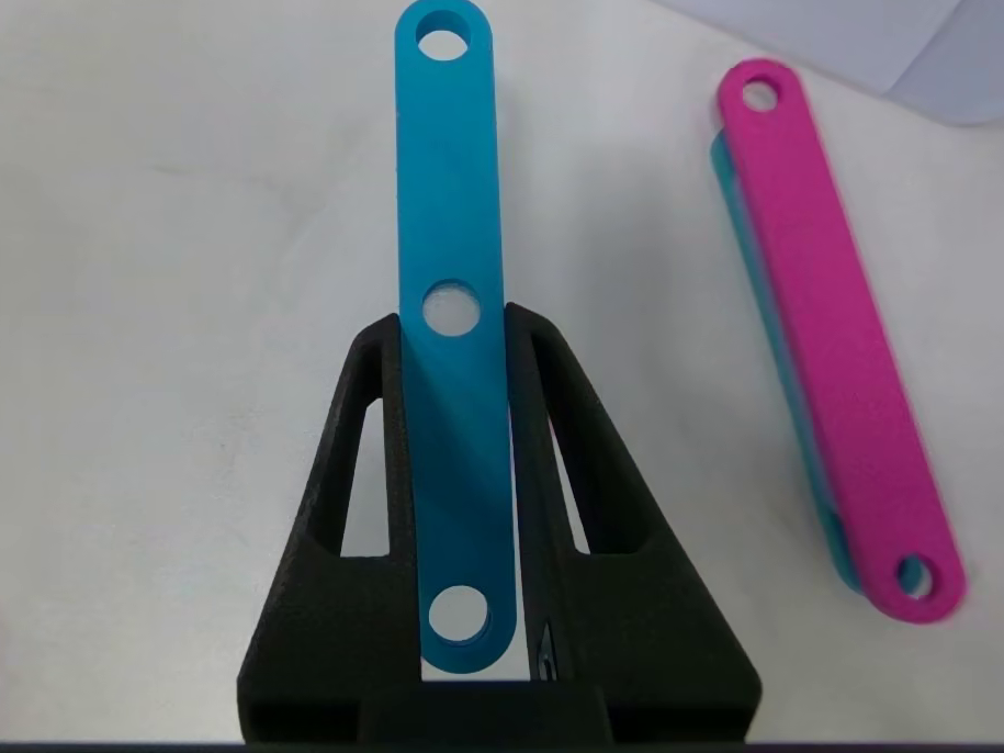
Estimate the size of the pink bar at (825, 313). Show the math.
Actual span ~ 13.1 cm
Endpoints: (742, 62), (927, 622)
Apparent span = sqrt((927 - 742)**2 + (622 - 62)**2) = 590 px
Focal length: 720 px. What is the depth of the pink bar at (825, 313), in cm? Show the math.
Distance from the camera = focal length * actual span / apparent span = 720 * 13.1 / 590 = 16.0 cm
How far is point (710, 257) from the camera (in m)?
0.176
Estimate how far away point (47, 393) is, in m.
0.178
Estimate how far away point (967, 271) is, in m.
0.172
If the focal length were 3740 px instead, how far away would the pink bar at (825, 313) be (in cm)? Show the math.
Distance from the camera = focal length * actual span / apparent span = 3740 * 13.1 / 590 = 83.0 cm
